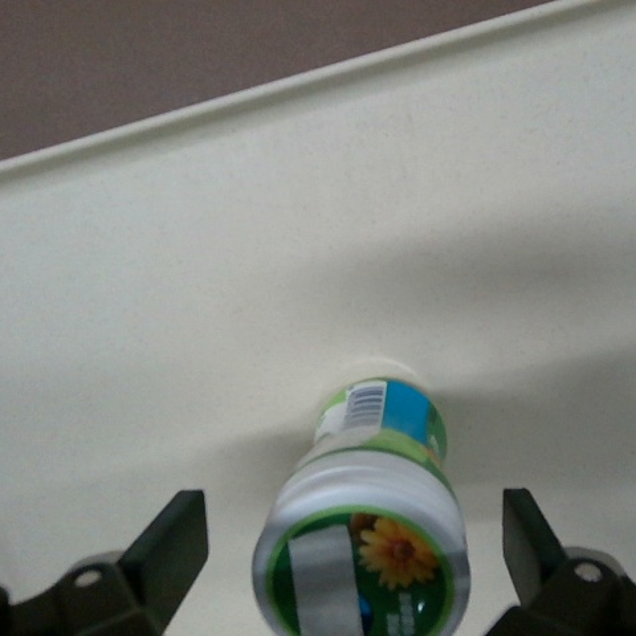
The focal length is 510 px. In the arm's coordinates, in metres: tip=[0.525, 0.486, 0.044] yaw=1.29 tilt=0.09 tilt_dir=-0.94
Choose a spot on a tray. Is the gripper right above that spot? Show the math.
Tray: pixel (595, 199)
Going straight down, the gripper lands at: (357, 494)
Offset right in the image ~ 0.082 m
Offset up in the image ~ 0.087 m
Image right, in the arm's axes = (cos(yaw), sin(yaw)) = (cos(1.29), sin(1.29)) = (0.277, 0.961)
Image up, in the arm's axes = (-sin(yaw), cos(yaw)) = (-0.961, 0.277)
Move = offset right * image right + offset up * image up = 0.082 * (0.277, 0.961) + 0.087 * (-0.961, 0.277) = (-0.061, 0.103) m
Target = tip + move = (0.525, 0.486) + (-0.061, 0.103) = (0.464, 0.589) m
Distance to move = sqrt((-0.061)**2 + 0.103**2) = 0.120 m
Lined up (within 0.02 m)? 0.120 >= 0.02, so no
